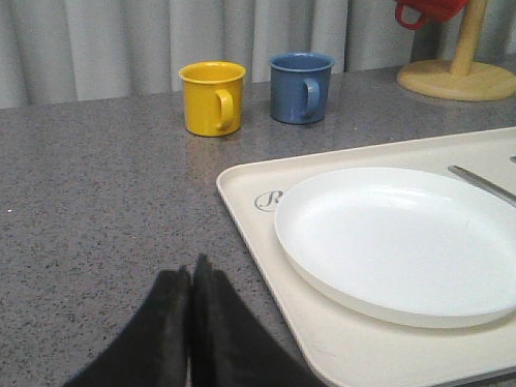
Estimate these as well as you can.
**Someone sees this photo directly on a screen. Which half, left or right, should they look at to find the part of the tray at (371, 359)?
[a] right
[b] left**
a

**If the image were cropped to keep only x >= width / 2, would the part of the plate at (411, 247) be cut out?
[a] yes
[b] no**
b

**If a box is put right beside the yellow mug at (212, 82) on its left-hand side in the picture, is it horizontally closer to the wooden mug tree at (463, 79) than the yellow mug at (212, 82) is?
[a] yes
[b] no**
b

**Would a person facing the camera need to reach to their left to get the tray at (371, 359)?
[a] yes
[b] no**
a

